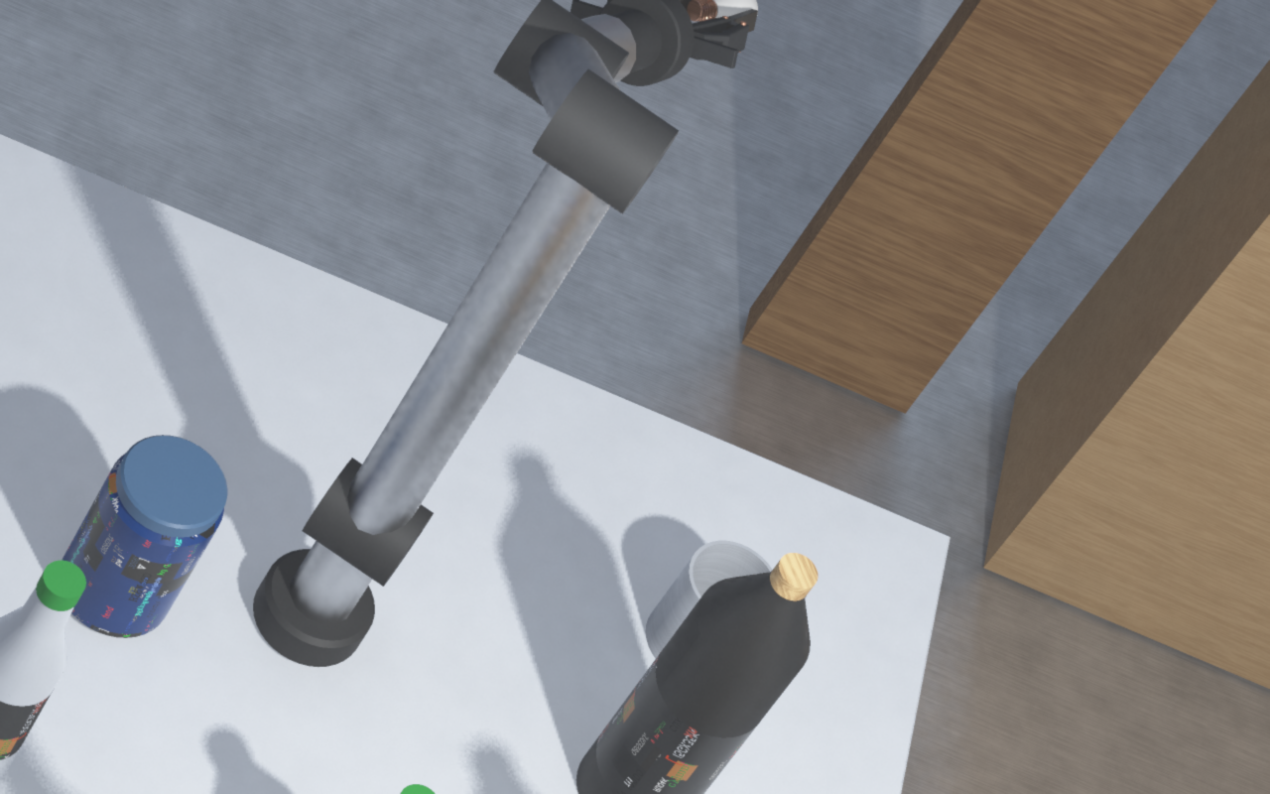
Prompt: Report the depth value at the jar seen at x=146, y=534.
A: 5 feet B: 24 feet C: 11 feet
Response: C

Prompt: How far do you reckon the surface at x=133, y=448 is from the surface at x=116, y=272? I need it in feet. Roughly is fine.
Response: 1 foot.

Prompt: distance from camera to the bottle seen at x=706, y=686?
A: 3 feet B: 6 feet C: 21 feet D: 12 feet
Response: D

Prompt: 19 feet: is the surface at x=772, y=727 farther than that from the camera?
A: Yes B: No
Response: B

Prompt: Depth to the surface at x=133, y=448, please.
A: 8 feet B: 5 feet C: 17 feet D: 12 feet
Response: D

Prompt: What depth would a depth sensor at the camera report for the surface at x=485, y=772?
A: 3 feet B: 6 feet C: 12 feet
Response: C

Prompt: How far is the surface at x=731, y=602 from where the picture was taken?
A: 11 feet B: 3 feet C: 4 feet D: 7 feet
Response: A

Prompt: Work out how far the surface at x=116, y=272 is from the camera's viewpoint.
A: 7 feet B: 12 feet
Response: B

